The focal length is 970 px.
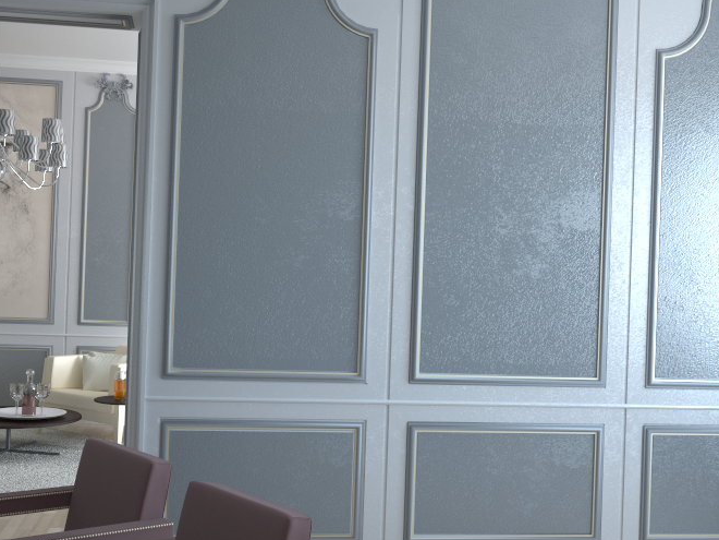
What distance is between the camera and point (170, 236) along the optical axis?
380 centimetres

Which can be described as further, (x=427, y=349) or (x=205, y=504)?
(x=427, y=349)

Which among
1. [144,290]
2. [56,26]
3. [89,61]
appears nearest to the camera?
[144,290]

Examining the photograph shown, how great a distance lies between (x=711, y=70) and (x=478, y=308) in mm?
1452

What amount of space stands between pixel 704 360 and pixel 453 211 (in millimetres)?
1274

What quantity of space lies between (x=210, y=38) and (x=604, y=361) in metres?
2.10

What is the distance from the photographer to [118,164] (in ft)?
24.0

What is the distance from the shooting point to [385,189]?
13.0 feet

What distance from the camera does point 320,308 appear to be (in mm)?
3914

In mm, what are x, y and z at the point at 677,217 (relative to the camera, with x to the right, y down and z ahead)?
(1357, -224, 4186)

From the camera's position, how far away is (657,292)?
13.7ft

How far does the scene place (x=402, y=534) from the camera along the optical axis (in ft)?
13.0

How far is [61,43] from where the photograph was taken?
6.72 meters

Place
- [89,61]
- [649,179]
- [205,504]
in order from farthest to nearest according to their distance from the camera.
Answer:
[89,61], [649,179], [205,504]

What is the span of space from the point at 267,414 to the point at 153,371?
487mm

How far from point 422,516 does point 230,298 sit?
119 centimetres

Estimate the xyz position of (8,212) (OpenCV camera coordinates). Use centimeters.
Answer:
(-264, -43, 717)

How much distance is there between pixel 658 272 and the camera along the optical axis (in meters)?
4.17

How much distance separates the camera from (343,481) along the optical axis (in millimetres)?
3926

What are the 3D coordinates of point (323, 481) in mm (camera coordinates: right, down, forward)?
(-149, 857, 3912)

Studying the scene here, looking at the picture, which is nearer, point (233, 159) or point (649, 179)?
point (233, 159)

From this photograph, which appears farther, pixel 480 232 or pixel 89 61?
pixel 89 61

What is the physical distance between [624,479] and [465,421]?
2.44 ft
